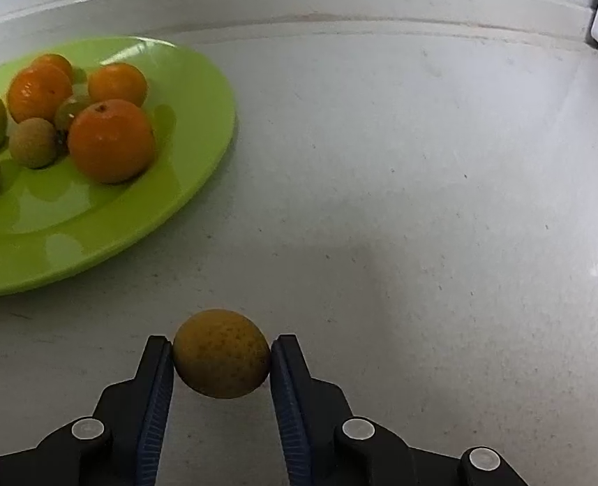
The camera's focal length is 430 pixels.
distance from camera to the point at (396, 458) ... 0.07 m
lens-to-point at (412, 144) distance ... 0.24 m
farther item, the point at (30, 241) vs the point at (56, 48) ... The point at (56, 48)
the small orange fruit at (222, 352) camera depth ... 0.11 m
